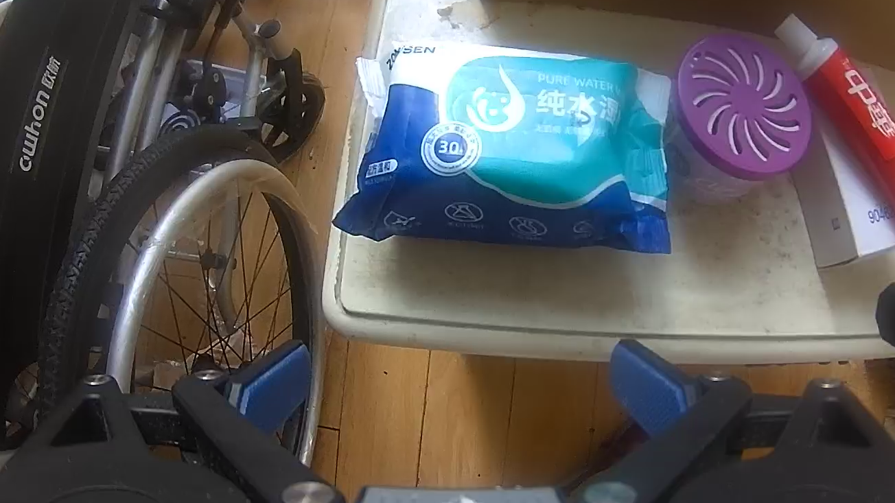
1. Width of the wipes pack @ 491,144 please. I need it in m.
The width across the wipes pack @ 491,144 works out to 0.080 meters.
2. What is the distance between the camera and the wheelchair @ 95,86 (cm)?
Relative to the camera, the wheelchair @ 95,86 sits at a depth of 34.0 centimeters.
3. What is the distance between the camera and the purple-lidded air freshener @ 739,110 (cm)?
In camera coordinates, the purple-lidded air freshener @ 739,110 has a depth of 19.3 centimeters.
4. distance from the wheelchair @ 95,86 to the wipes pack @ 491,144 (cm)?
In the real scene, the wheelchair @ 95,86 and the wipes pack @ 491,144 are separated by 36.7 centimeters, point to point.
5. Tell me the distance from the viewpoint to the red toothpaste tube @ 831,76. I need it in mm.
The range from the camera to the red toothpaste tube @ 831,76 is 185 millimeters.
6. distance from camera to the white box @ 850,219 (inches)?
The depth of the white box @ 850,219 is 7.5 inches.
